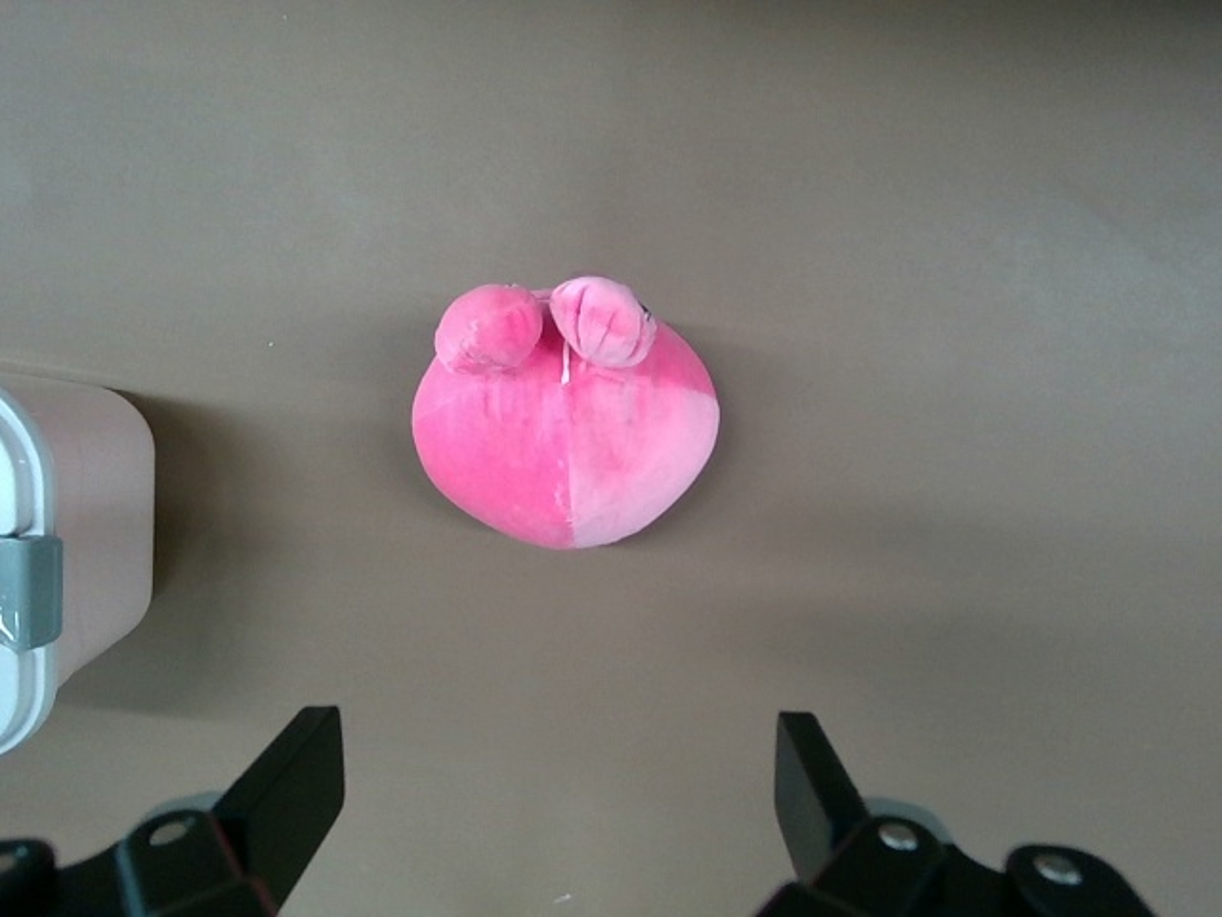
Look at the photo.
> If the robot picked up the toy at <566, 415>, would it need to carry it left or right to reach the lid at <31, 553>?
[a] right [b] left
b
> Does the width of the toy at <566, 415> exceed 7 cm?
[a] Yes [b] No
a
> Say whether the toy at <566, 415> appears up or down from the lid at <31, 553> in the image.
[a] up [b] down
a
